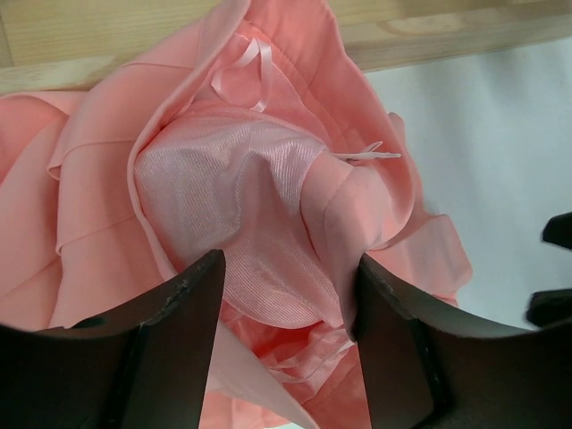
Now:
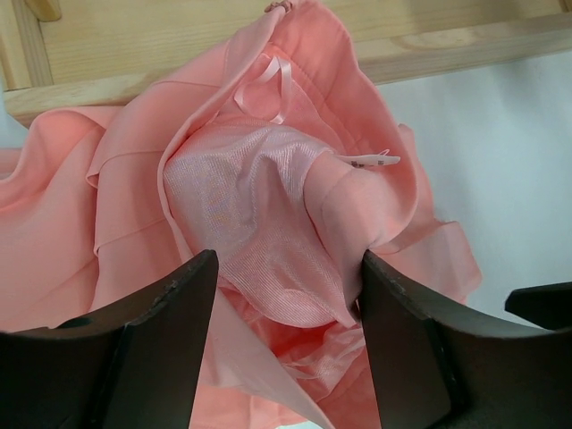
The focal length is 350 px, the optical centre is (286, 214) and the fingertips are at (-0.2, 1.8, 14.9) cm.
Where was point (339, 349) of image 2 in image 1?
[325, 350]
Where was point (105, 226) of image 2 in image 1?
[69, 223]
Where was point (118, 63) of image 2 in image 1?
[86, 46]
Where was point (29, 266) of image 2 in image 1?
out of view
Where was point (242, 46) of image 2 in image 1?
[216, 24]
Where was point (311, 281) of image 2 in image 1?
[298, 282]
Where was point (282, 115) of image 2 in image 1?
[263, 102]
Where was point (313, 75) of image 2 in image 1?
[296, 59]
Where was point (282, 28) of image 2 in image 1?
[262, 6]
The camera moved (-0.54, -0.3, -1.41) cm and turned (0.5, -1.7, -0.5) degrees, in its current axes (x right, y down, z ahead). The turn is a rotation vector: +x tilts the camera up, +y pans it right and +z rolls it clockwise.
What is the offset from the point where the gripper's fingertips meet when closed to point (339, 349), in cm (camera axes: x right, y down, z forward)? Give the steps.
In image 1: (325, 350)
Lens distortion: small
Corrected for the turn = (325, 350) rotated by (-0.5, 1.7, 0.5) degrees = (334, 354)
Shift in x = 334 - 339 = -5 px, too small to triangulate
Estimated depth ≈ 21.5 cm
Right of the camera = (x - centre x) · depth / focal length = (339 - 286) · 21.5 / 350 = 3.3 cm
Down from the camera = (y - centre y) · depth / focal length = (349 - 214) · 21.5 / 350 = 8.3 cm
Offset = (right, down, depth) - fingertips = (3.3, 8.3, 21.5) - (-0.2, 1.8, 14.9) = (3.5, 6.5, 6.6) cm
Is that point where the fingertips would close? no
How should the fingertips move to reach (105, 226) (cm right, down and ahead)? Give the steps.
In image 1: (69, 223)
Lens distortion: small
Corrected for the turn = (69, 223) rotated by (-0.5, 1.7, 0.5) degrees = (83, 224)
Shift in x = 83 - 105 = -22 px
Pixels from centre = 83 - 286 = -203 px
Depth = (focal length · move right - pixels from centre · move ahead) / shift = (350 · (-0.54) - (-203) · (-1.41)) / (-22) = (-189 - 286.23) / (-22) = -475.23 / (-22) = 21.6 cm
Right of the camera = (x - centre x) · depth / focal length = (105 - 286) · 21.6 / 350 = -11.2 cm
Down from the camera = (y - centre y) · depth / focal length = (226 - 214) · 21.6 / 350 = 0.7 cm
Offset = (right, down, depth) - fingertips = (-11.2, 0.7, 21.6) - (-0.2, 1.8, 14.9) = (-11.0, -1.1, 6.7) cm
Is that point where the fingertips would close? no
